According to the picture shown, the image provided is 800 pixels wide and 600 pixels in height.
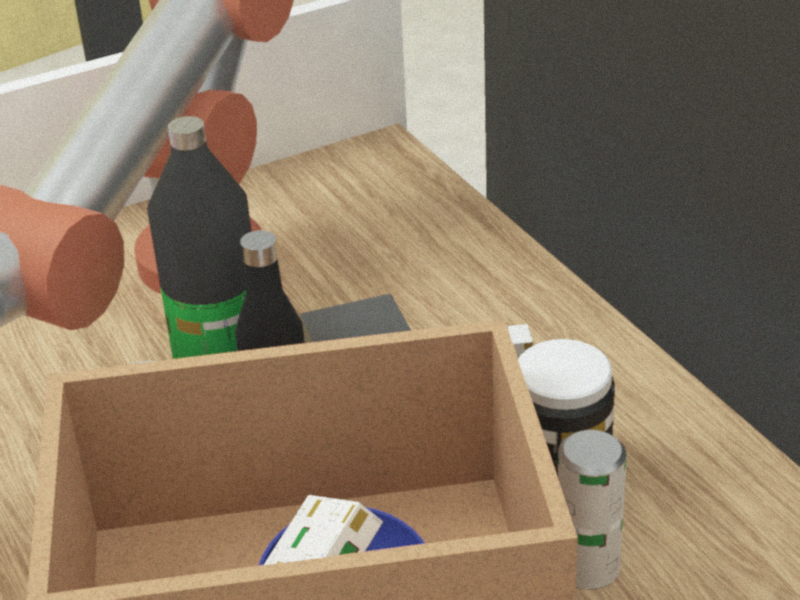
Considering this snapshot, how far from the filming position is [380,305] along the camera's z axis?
1.445 m

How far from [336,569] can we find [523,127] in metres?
0.972

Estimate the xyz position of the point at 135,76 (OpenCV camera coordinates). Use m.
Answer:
(-0.250, -0.211, 1.397)

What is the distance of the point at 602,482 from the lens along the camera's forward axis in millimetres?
1141

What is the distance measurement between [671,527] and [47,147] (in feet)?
2.691

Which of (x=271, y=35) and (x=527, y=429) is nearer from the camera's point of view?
(x=527, y=429)

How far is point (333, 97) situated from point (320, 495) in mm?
651

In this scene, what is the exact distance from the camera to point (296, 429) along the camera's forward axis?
4.128 ft

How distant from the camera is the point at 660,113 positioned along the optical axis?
1.591 meters

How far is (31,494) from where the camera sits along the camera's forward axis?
134.0 cm

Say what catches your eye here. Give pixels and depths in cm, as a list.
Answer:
- bottle (198, 244): 126.3 cm

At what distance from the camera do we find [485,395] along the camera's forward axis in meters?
1.265

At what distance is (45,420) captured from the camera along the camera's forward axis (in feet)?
3.799

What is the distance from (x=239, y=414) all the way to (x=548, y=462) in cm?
28.7

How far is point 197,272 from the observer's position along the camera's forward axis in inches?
50.40

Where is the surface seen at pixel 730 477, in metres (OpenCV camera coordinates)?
(0.295, 0.158, 1.316)

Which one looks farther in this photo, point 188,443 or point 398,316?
point 398,316

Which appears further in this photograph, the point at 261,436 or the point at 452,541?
the point at 261,436
